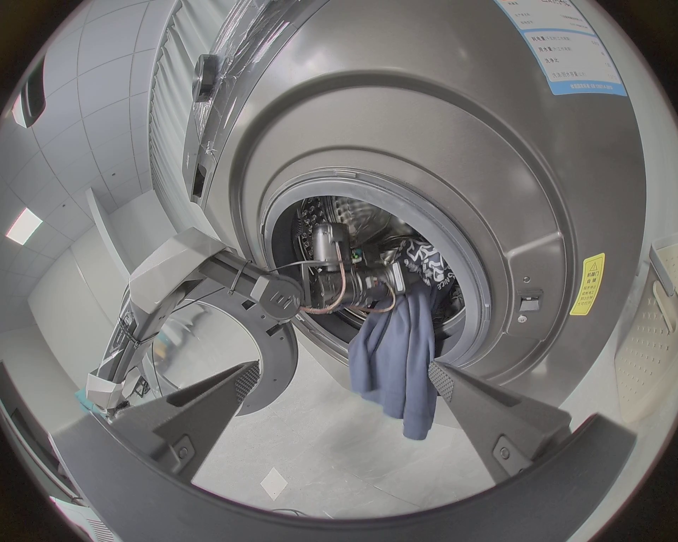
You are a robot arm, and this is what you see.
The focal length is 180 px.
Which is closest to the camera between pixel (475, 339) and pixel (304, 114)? pixel (304, 114)
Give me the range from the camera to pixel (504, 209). about 0.087 m
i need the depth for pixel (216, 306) about 0.311 m
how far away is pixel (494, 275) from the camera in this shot about 0.114 m
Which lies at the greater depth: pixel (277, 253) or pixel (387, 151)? pixel (277, 253)
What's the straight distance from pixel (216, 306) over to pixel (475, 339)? about 0.407 m
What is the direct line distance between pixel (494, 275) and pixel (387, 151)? about 0.121 m
